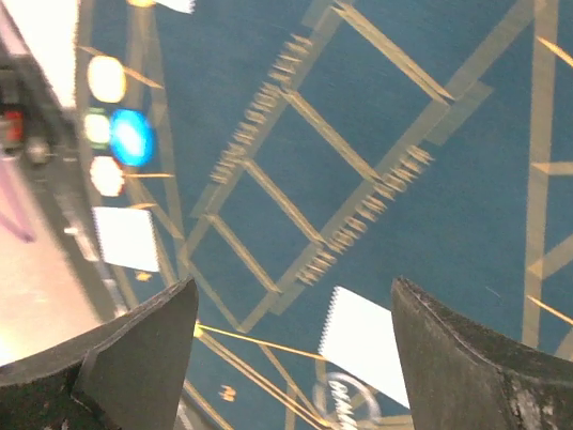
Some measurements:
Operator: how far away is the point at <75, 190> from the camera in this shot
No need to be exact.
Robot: 490 millimeters
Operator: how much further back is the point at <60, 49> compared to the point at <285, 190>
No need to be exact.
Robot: 141 millimeters
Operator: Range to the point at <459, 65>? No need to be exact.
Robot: 224 millimeters
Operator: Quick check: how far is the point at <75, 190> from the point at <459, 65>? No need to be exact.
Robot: 430 millimeters
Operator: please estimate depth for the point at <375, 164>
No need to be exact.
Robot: 263 millimeters
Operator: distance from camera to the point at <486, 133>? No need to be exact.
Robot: 222 millimeters
